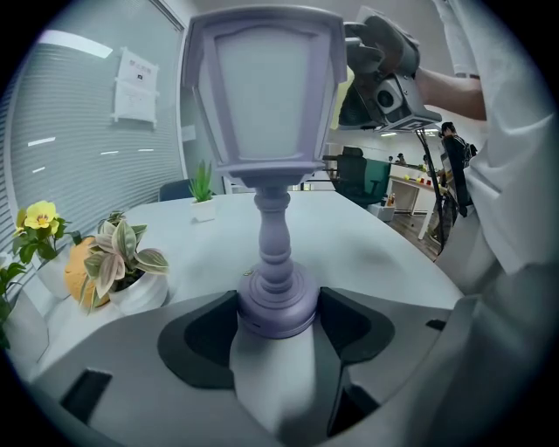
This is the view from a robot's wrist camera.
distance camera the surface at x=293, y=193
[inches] ~19.1 in
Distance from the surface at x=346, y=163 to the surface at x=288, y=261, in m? ~2.234 m
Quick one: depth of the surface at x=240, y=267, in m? ~0.154 m
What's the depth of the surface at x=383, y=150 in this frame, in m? ~2.760 m
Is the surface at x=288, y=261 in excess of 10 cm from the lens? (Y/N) N
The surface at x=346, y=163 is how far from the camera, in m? ~1.807 m
